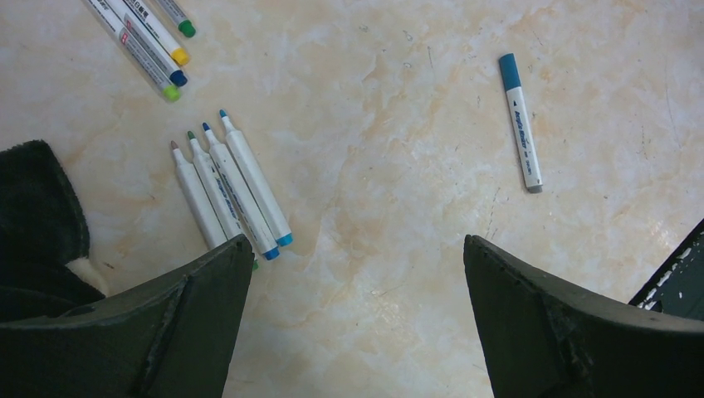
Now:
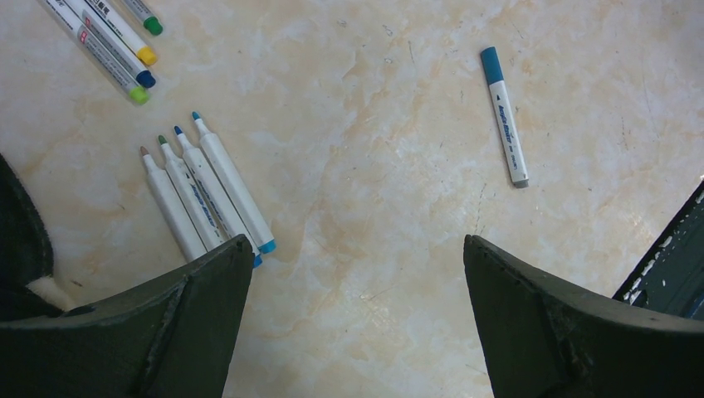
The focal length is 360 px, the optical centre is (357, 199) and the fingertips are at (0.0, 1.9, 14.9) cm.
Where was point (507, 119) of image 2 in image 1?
[523, 124]
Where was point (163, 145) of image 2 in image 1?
[192, 140]
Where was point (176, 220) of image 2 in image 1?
[201, 210]
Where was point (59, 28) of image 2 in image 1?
[103, 30]
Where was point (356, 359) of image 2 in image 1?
[365, 352]
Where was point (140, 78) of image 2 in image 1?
[173, 77]
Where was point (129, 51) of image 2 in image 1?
[164, 52]
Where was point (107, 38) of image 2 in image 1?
[145, 40]
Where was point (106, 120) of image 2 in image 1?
[141, 116]
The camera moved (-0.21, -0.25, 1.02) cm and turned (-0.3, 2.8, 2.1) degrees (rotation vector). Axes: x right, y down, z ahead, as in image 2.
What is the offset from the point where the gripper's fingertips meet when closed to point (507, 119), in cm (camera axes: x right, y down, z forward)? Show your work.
Same point in image 1: (523, 124)
Lens distortion: small
Corrected for the turn = (523, 124) rotated by (0.3, -2.8, -2.1) degrees = (499, 118)
Disparity in x = 499 - 507 = -8 px, too small to triangulate
Depth: about 30.0 cm
Right of the camera = (x - centre x) * depth / focal length = (507 - 357) * 30.0 / 360 = 12.5 cm
Down from the camera = (y - centre y) * depth / focal length = (119 - 199) * 30.0 / 360 = -6.7 cm
Offset = (right, down, depth) - fingertips = (12.5, -6.7, 30.0) - (0.0, 1.9, 14.9) = (12.5, -8.6, 15.1) cm
If I closed now, would that point be between the fingertips? no
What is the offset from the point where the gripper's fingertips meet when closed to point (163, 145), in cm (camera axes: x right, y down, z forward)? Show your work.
Same point in image 1: (192, 140)
Lens distortion: small
Corrected for the turn = (192, 140) rotated by (0.3, -2.8, -2.1) degrees = (168, 143)
Disparity in x = 168 - 163 = 5 px, too small to triangulate
Depth: about 24.3 cm
Right of the camera = (x - centre x) * depth / focal length = (163 - 357) * 24.3 / 360 = -13.1 cm
Down from the camera = (y - centre y) * depth / focal length = (145 - 199) * 24.3 / 360 = -3.6 cm
Offset = (right, down, depth) - fingertips = (-13.1, -3.6, 24.3) - (0.0, 1.9, 14.9) = (-13.1, -5.5, 9.4) cm
If I closed now, would that point be between the fingertips? no
